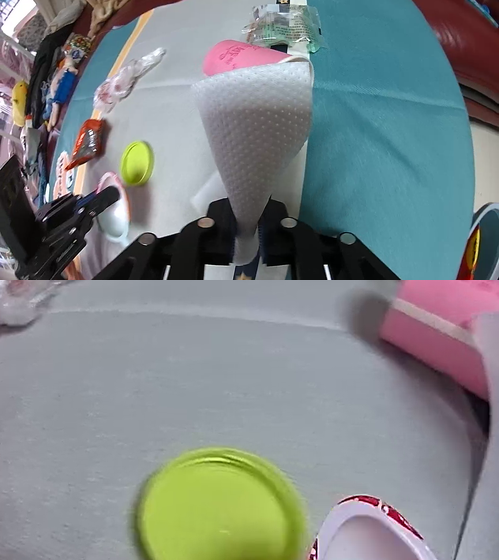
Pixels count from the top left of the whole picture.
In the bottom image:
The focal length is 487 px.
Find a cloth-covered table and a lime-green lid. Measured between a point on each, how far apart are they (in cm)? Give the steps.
Cloth-covered table: pixel (200, 363), depth ~ 20.8 cm
Lime-green lid: pixel (220, 523), depth ~ 16.7 cm
Gap in the image plane ~ 6.7 cm
Depth gap = 20.8 - 16.7 = 4.1 cm
Straight-line distance = sqrt(gap in the image plane**2 + depth gap**2) = sqrt(6.7**2 + 4.1**2) = 7.9 cm
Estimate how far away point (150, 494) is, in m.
0.162
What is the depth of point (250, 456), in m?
0.181
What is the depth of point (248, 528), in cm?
16.9
